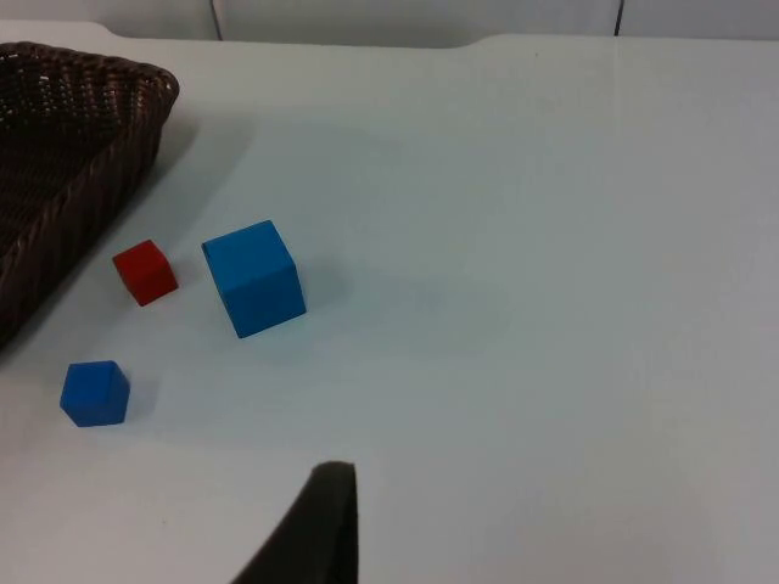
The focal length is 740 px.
**Say the large blue block near 251,276 is blown leftward. Does it drift toward the middle or the edge of the image? Return JSON.**
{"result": "the edge"}

**Which sits closer to the frame's left border: the large blue block near 251,276 or the small blue block near 95,391? Return JSON.**
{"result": "the small blue block"}

**If the robot shifts sideways to the camera's left, does it go away from or toward the red block near 144,269? Return JSON.**
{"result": "toward"}

